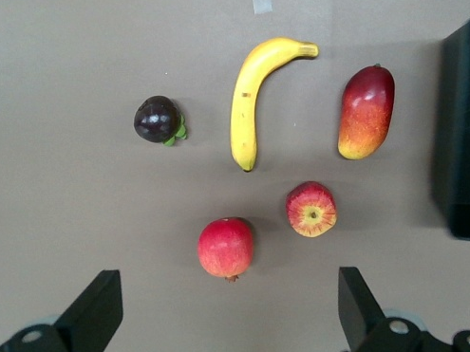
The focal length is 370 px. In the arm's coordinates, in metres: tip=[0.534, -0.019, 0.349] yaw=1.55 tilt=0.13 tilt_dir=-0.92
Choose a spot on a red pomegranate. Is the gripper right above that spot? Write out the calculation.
Red pomegranate: at (226, 248)
Going straight down, the gripper lands at: (273, 140)
Error right in the image ≈ -0.059 m
Error up in the image ≈ -0.131 m
Image right, in the arm's axes = (cos(yaw), sin(yaw)) = (cos(1.55), sin(1.55)) = (0.021, 1.000)
Image up, in the arm's axes = (-sin(yaw), cos(yaw)) = (-1.000, 0.021)
Move = error right · image right + error up · image up = -0.059 · (0.021, 1.000) + (-0.131) · (-1.000, 0.021) = (0.130, -0.062) m
Target = tip + move = (0.534, -0.019) + (0.130, -0.062) = (0.664, -0.081) m
Length of the move = √(0.130² + (-0.062)²) = 0.144 m
Lined up (within 0.02 m)? 0.144 ≥ 0.02, so no
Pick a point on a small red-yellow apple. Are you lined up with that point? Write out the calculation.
Small red-yellow apple: at (311, 209)
Going straight down, the gripper lands at: (273, 140)
Error right in the image ≈ 0.050 m
Error up in the image ≈ -0.079 m
Image right, in the arm's axes = (cos(yaw), sin(yaw)) = (cos(1.55), sin(1.55)) = (0.021, 1.000)
Image up, in the arm's axes = (-sin(yaw), cos(yaw)) = (-1.000, 0.021)
Move = error right · image right + error up · image up = 0.050 · (0.021, 1.000) + (-0.079) · (-1.000, 0.021) = (0.080, 0.048) m
Target = tip + move = (0.534, -0.019) + (0.080, 0.048) = (0.614, 0.029) m
Length of the move = √(0.080² + 0.048²) = 0.093 m
Lined up (within 0.02 m)? 0.093 ≥ 0.02, so no
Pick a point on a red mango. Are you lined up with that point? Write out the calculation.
Red mango: at (366, 112)
Going straight down, the gripper lands at: (273, 140)
Error right in the image ≈ 0.115 m
Error up in the image ≈ 0.042 m
Image right, in the arm's axes = (cos(yaw), sin(yaw)) = (cos(1.55), sin(1.55)) = (0.021, 1.000)
Image up, in the arm's axes = (-sin(yaw), cos(yaw)) = (-1.000, 0.021)
Move = error right · image right + error up · image up = 0.115 · (0.021, 1.000) + 0.042 · (-1.000, 0.021) = (-0.040, 0.116) m
Target = tip + move = (0.534, -0.019) + (-0.040, 0.116) = (0.494, 0.097) m
Length of the move = √((-0.040)² + 0.116²) = 0.123 m
Lined up (within 0.02 m)? 0.123 ≥ 0.02, so no
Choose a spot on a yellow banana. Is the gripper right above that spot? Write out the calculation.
Yellow banana: at (245, 101)
Going straight down, the gripper lands at: (273, 140)
Error right in the image ≈ -0.033 m
Error up in the image ≈ 0.057 m
Image right, in the arm's axes = (cos(yaw), sin(yaw)) = (cos(1.55), sin(1.55)) = (0.021, 1.000)
Image up, in the arm's axes = (-sin(yaw), cos(yaw)) = (-1.000, 0.021)
Move = error right · image right + error up · image up = -0.033 · (0.021, 1.000) + 0.057 · (-1.000, 0.021) = (-0.058, -0.032) m
Target = tip + move = (0.534, -0.019) + (-0.058, -0.032) = (0.476, -0.051) m
Length of the move = √((-0.058)² + (-0.032)²) = 0.066 m
Lined up (within 0.02 m)? 0.066 ≥ 0.02, so no
